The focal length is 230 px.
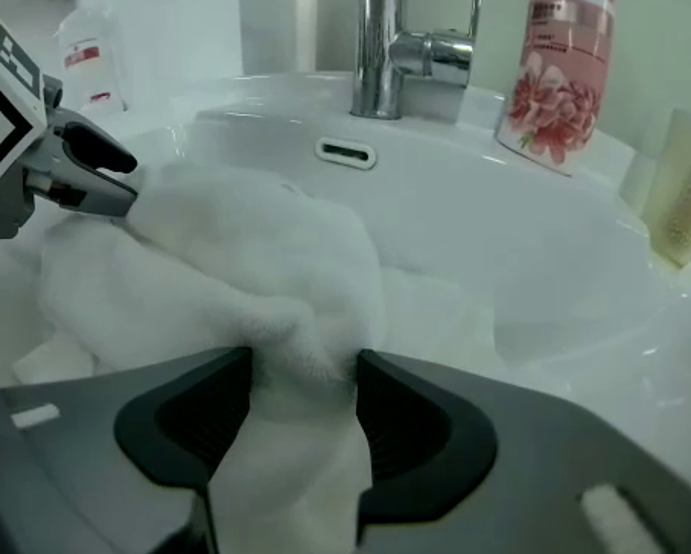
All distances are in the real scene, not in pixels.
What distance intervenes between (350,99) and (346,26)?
0.799 feet

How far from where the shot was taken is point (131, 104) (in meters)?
0.55

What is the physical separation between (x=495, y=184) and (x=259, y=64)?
0.40 metres

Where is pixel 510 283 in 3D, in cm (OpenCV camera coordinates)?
(14.6, 1.0, 18.9)

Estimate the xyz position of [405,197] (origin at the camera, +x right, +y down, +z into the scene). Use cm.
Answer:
(5.5, -6.9, 19.7)

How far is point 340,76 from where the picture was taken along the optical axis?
0.22 m

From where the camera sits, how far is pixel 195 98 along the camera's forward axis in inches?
12.23

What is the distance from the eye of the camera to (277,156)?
22.7 centimetres

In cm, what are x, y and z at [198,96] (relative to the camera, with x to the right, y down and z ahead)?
(-28.4, -35.7, 30.8)

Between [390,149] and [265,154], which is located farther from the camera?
[265,154]

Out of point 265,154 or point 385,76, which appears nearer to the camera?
point 385,76

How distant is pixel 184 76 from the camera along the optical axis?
0.33 metres

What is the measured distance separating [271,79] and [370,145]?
220 millimetres

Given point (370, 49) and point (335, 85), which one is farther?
point (335, 85)

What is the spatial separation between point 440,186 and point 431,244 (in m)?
0.05

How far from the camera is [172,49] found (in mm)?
282

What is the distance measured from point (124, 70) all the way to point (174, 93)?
1.888ft

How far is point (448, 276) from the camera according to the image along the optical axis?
0.21m

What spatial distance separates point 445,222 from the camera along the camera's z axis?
0.19 meters

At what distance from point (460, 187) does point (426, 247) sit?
0.06m

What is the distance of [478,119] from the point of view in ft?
0.68
